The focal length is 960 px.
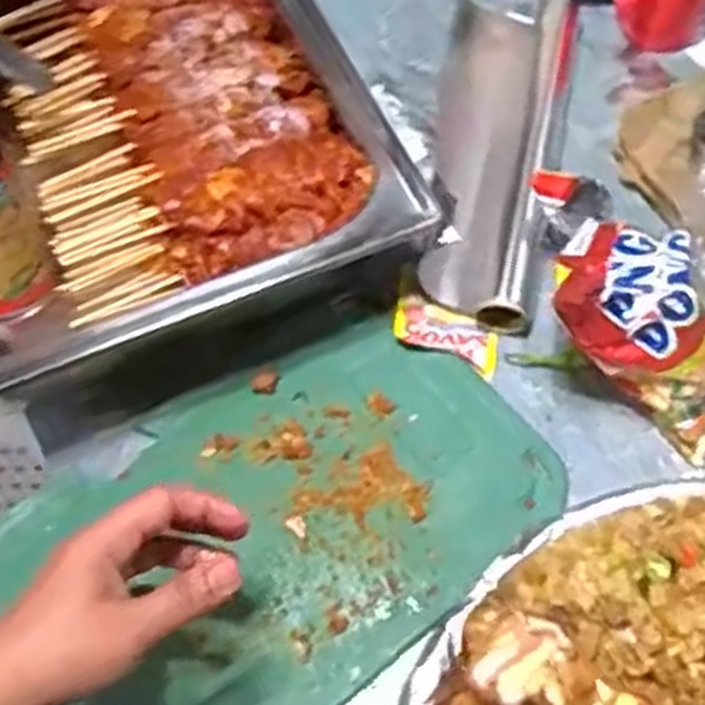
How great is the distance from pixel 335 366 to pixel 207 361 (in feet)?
0.281

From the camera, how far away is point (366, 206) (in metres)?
0.586

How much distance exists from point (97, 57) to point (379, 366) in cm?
34.2

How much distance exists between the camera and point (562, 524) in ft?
1.795

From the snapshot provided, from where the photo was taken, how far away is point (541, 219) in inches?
25.59

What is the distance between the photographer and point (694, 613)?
0.482m

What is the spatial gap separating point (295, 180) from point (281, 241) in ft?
0.139

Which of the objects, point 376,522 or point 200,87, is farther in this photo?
point 200,87

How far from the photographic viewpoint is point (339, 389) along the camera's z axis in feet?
2.041

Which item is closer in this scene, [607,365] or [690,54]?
[607,365]

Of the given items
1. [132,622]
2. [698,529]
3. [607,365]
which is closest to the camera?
[132,622]

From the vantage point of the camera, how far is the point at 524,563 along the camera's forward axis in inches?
21.40

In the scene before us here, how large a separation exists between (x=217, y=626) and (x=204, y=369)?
16.8 cm

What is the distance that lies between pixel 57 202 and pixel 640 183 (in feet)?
1.352

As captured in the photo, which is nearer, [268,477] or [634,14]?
[268,477]

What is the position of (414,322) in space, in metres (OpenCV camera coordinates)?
(0.042, -0.020, 0.633)

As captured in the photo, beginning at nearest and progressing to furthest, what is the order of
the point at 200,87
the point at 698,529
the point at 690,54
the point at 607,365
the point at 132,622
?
the point at 132,622 < the point at 698,529 < the point at 607,365 < the point at 200,87 < the point at 690,54

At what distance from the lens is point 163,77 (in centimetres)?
68.6

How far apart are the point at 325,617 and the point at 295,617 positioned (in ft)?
0.055

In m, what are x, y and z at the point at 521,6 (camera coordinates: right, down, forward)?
(0.148, -0.303, 0.815)

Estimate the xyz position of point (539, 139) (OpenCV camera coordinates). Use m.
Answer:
(0.137, -0.155, 0.683)

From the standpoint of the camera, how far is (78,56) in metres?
0.744

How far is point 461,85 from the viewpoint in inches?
27.85
